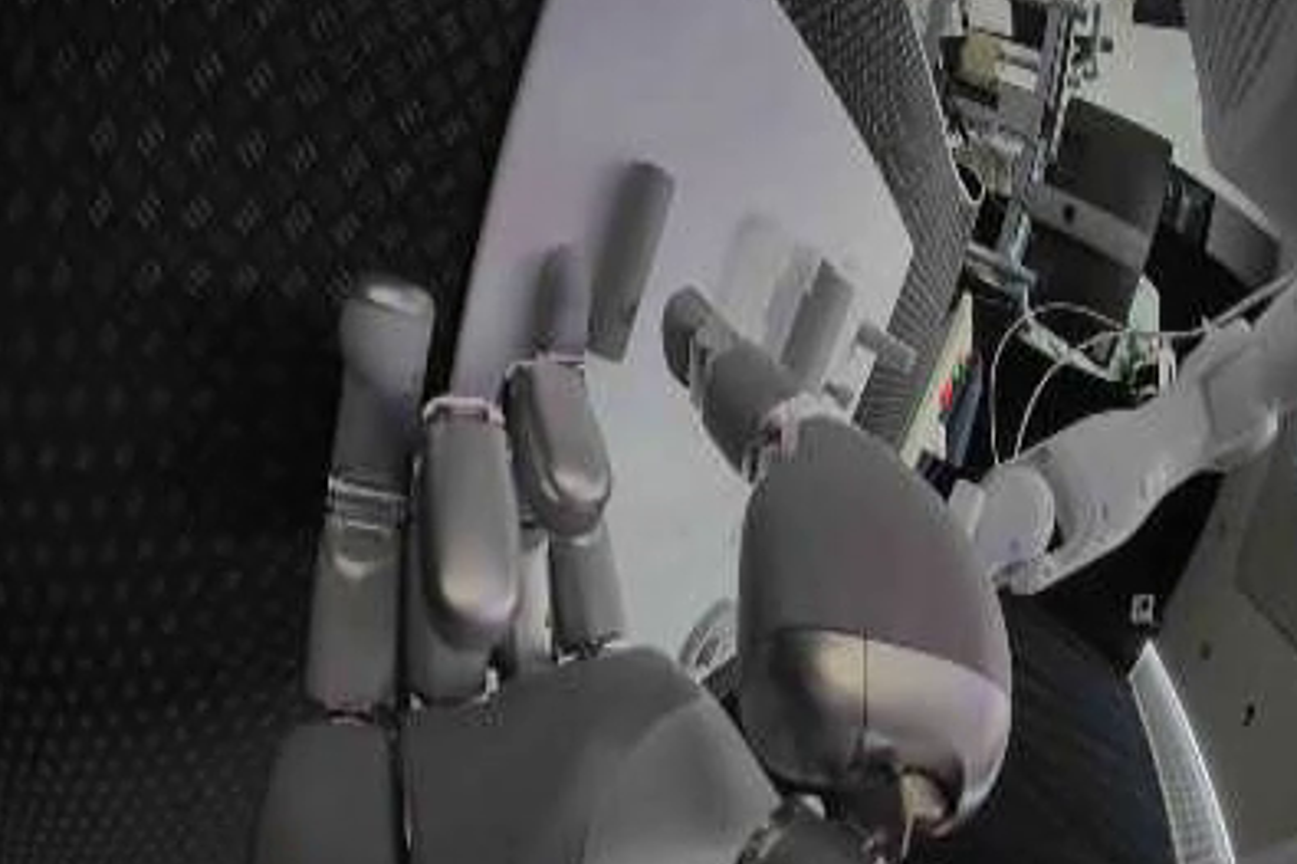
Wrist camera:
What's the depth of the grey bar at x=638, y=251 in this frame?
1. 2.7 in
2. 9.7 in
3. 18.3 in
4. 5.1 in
4

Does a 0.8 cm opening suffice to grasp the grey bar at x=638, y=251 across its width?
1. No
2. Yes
1

